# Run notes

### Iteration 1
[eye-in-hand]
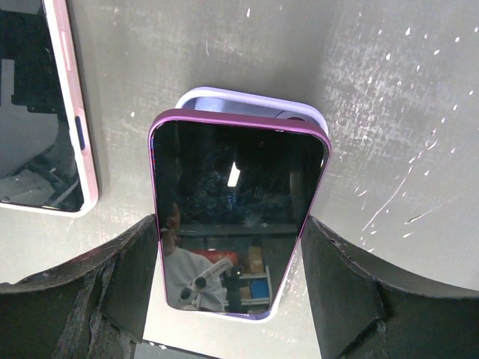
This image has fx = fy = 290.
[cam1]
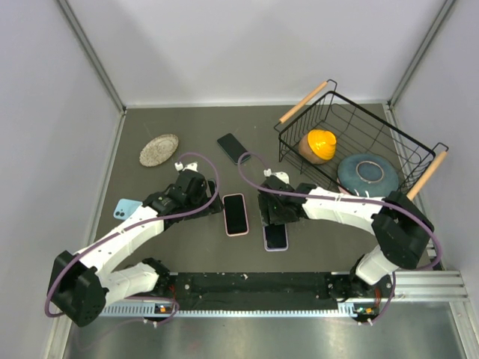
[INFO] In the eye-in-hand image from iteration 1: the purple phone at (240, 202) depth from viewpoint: 131 millimetres

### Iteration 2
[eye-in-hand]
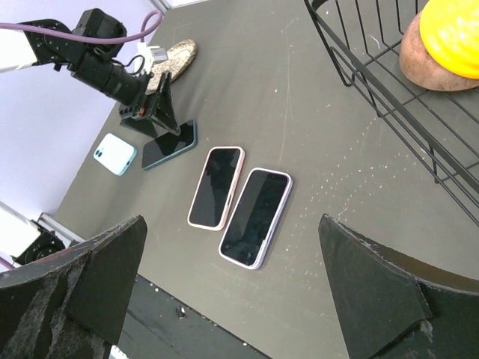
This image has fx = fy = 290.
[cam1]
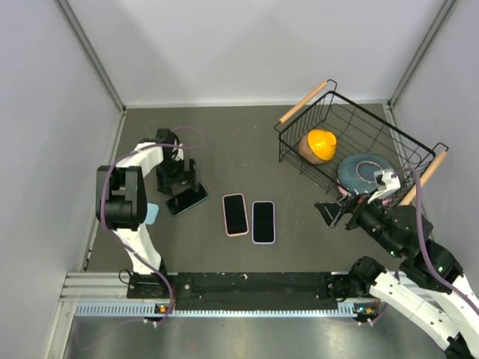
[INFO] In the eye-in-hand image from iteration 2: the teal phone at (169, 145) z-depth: 623 millimetres
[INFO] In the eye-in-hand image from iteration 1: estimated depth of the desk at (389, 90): 138 millimetres
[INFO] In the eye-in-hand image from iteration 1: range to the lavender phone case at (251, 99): 144 millimetres
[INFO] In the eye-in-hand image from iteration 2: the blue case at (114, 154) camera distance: 708 millimetres
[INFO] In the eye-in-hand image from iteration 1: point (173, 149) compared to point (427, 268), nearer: Point (173, 149)
